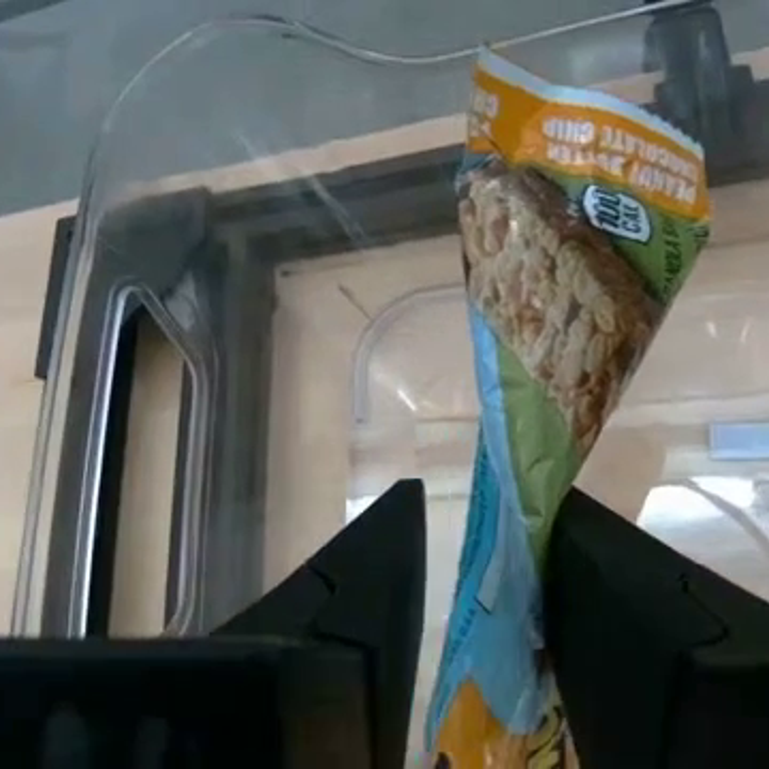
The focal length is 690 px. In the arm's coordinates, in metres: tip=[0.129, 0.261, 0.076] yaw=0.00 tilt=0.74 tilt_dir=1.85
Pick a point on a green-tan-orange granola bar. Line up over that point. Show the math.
Green-tan-orange granola bar: pixel (571, 278)
Going straight down, the gripper lands at: (540, 569)
Offset right in the picture ~ 0.017 m
Offset up in the picture ~ 0.021 m
Picture right, in the arm's axes = (cos(yaw), sin(yaw)) = (cos(0.00), sin(0.00)) = (1.000, 0.000)
Picture up, in the arm's axes = (-sin(yaw), cos(yaw)) = (0.000, 1.000)
Move = offset right * picture right + offset up * picture up = 0.017 * (1.000, 0.000) + 0.021 * (0.000, 1.000) = (0.017, 0.021) m
New position = tip + move = (0.129, 0.261) + (0.017, 0.021) = (0.146, 0.282) m
Length of the move = sqrt(0.017**2 + 0.021**2) = 0.027 m
Already lined up (within 0.02 m)? 0.027 >= 0.02, so no
